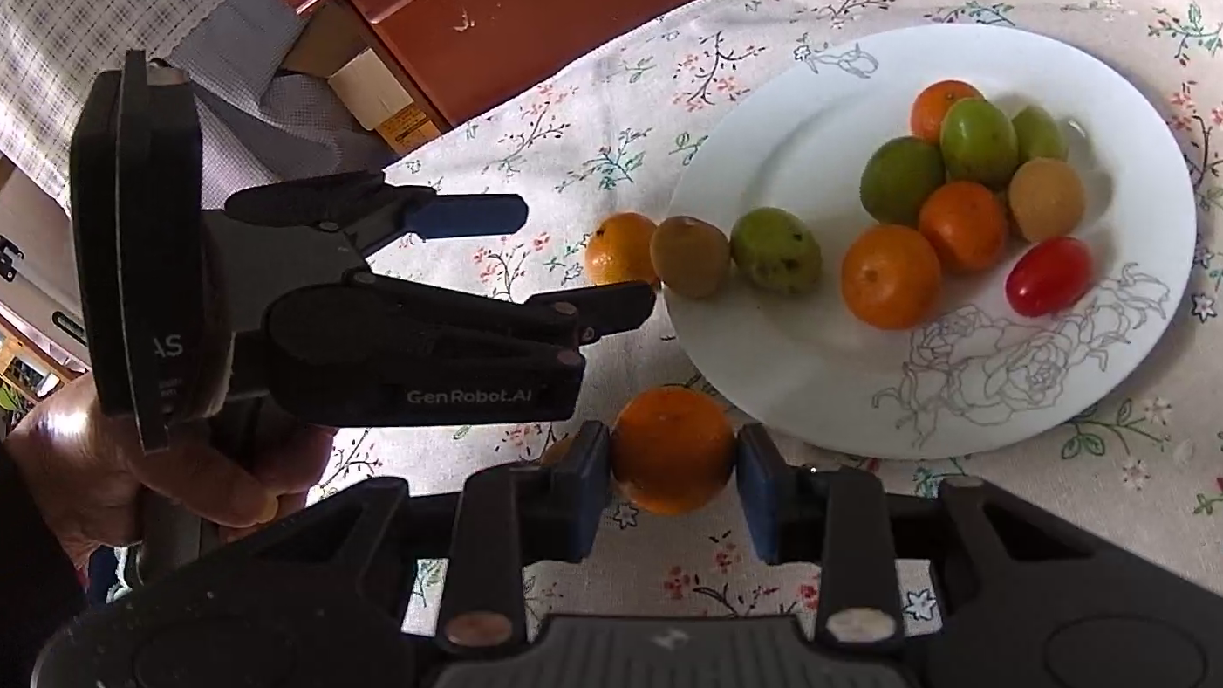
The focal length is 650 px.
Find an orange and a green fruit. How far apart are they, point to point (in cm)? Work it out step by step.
Orange: pixel (888, 267), depth ≈ 18.8 cm
Green fruit: pixel (776, 255), depth ≈ 21.4 cm
Offset across the image ≈ 3.1 cm
Depth offset = 21.4 - 18.8 = 2.6 cm
Distance = √(offset across the image² + depth offset²) = √(3.1² + 2.6²) = 4.0 cm
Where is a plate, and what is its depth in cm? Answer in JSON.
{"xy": [985, 377], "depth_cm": 17.3}
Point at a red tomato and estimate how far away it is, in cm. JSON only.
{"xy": [1053, 275], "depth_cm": 17.1}
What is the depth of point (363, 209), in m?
0.226
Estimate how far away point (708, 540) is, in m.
0.191
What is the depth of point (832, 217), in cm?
24.3
